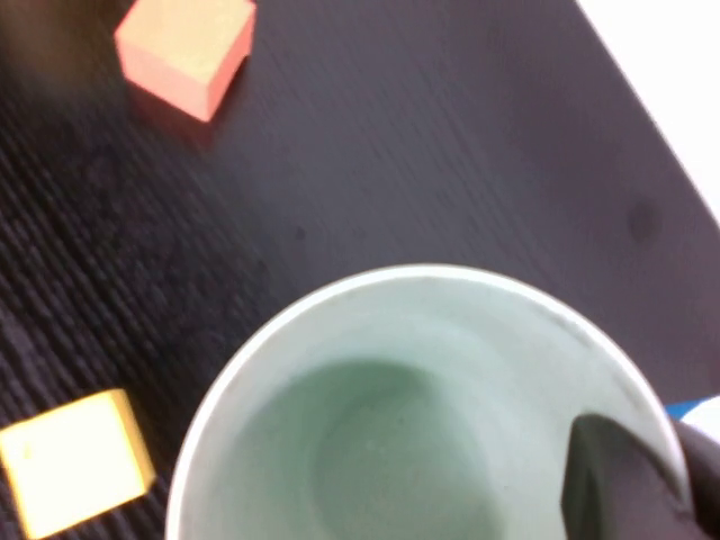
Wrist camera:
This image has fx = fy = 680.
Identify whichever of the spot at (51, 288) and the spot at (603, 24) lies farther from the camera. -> The spot at (603, 24).
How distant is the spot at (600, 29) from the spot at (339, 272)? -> Approximately 19.0 centimetres.
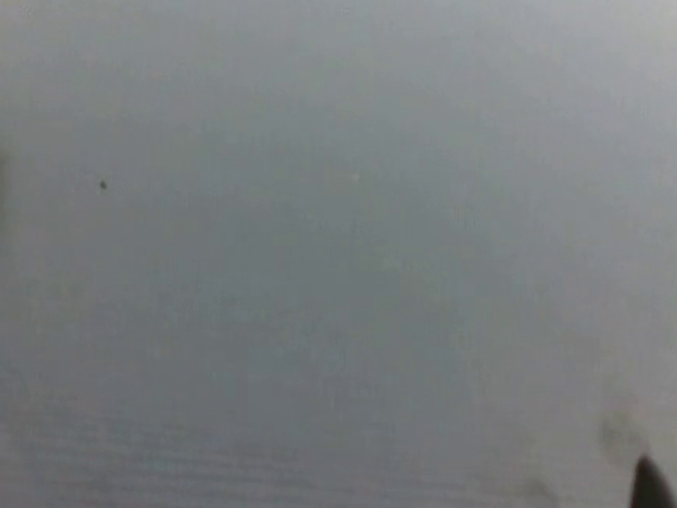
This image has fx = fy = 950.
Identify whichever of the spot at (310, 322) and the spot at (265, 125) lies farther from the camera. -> The spot at (265, 125).
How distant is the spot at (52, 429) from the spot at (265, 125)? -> Approximately 15.8 centimetres.
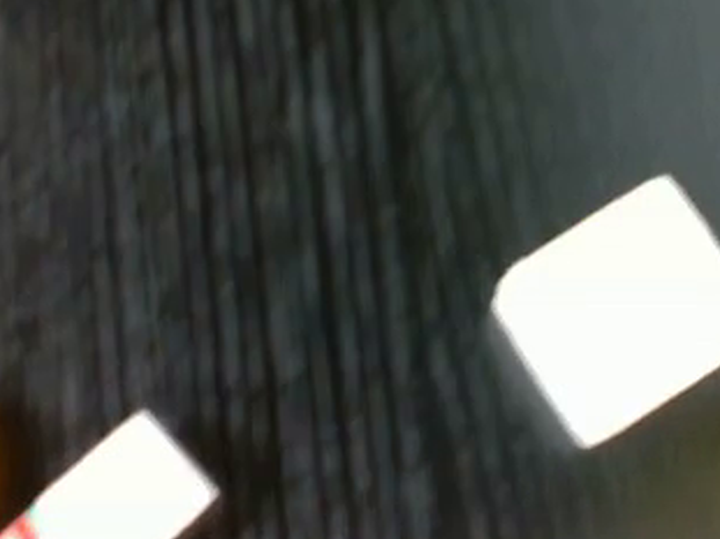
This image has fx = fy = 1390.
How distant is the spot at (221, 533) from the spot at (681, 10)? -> Approximately 14.5 centimetres.
